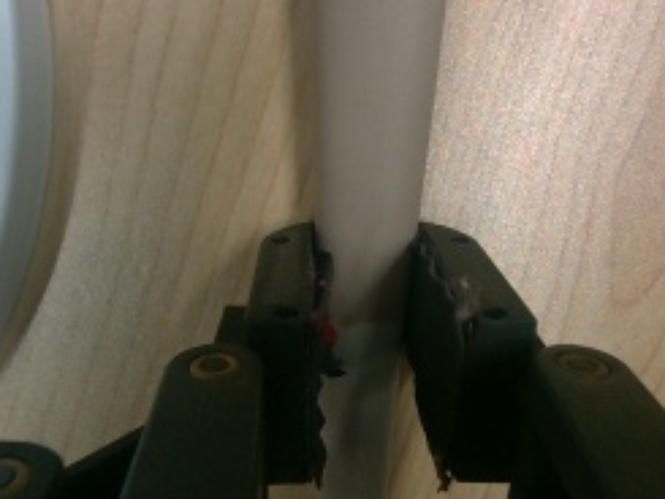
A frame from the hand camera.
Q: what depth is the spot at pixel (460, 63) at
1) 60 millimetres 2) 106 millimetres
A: 2
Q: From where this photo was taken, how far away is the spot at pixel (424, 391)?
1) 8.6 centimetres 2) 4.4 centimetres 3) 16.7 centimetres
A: 1
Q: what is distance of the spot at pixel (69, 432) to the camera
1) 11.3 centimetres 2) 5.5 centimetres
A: 1
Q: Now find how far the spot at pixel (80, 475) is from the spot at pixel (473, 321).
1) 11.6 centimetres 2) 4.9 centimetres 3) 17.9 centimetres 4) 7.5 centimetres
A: 2
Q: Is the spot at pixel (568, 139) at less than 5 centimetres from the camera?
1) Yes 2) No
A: 2
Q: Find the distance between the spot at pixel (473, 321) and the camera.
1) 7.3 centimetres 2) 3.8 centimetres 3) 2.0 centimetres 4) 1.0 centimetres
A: 1
